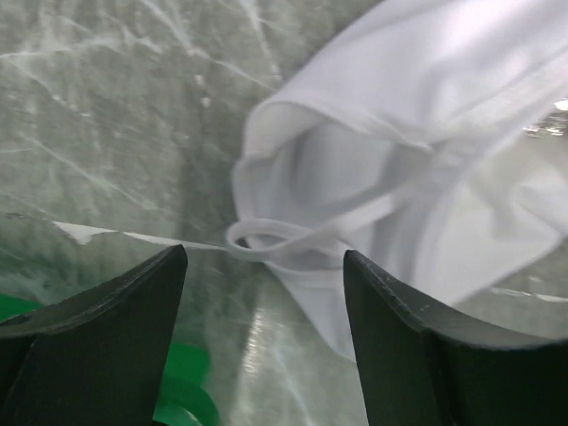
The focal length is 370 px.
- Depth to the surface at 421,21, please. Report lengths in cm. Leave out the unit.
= 15.5
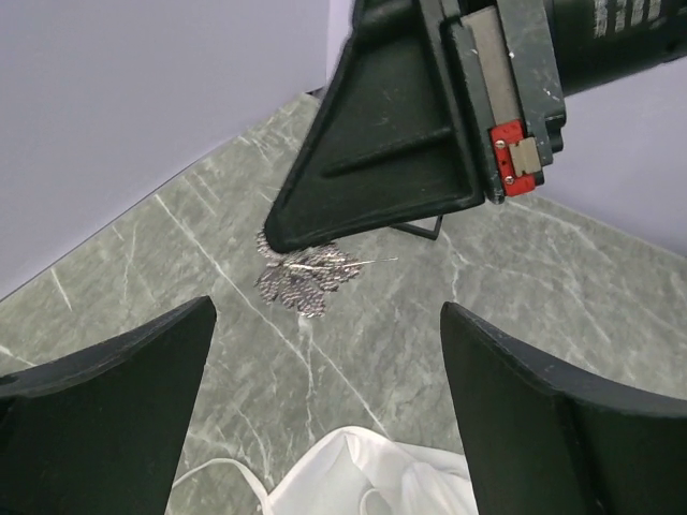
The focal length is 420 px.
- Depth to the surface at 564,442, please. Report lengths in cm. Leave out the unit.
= 6.6
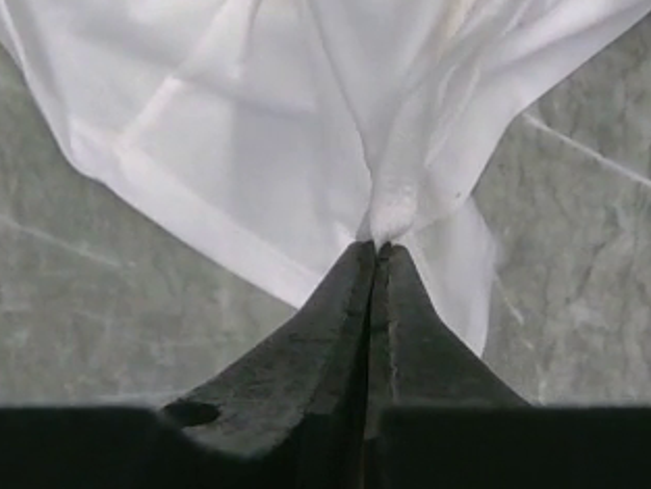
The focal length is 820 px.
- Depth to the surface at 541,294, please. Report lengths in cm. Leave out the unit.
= 37.4
